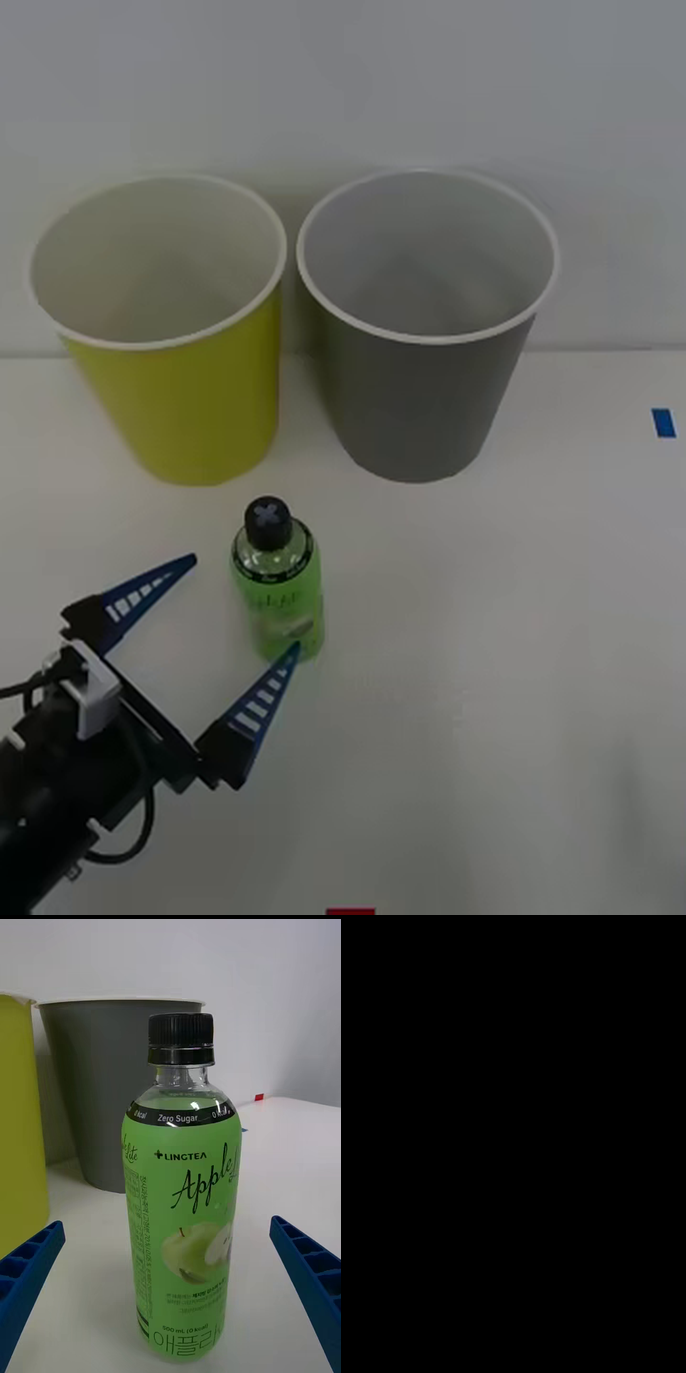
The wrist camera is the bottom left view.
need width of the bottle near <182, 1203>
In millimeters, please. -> around 59 millimeters
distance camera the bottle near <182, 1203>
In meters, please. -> around 0.131 meters
